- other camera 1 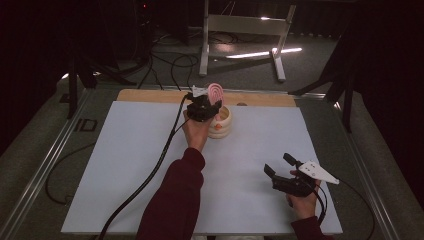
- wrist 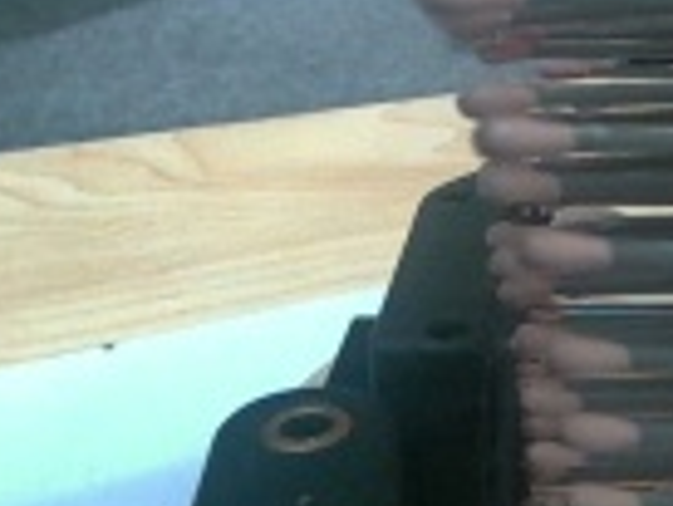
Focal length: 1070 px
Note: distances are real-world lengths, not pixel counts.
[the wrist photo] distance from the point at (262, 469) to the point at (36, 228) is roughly 264 millimeters
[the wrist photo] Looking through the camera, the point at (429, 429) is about 84 millimeters away.
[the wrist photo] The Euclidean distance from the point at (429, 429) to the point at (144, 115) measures 1263 millimeters.
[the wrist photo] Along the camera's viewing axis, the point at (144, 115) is 1315 millimeters out.
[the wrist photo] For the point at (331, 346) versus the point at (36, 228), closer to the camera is the point at (331, 346).
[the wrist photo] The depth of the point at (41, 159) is 348 millimeters.
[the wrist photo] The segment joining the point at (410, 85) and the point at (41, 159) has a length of 1088 millimeters.
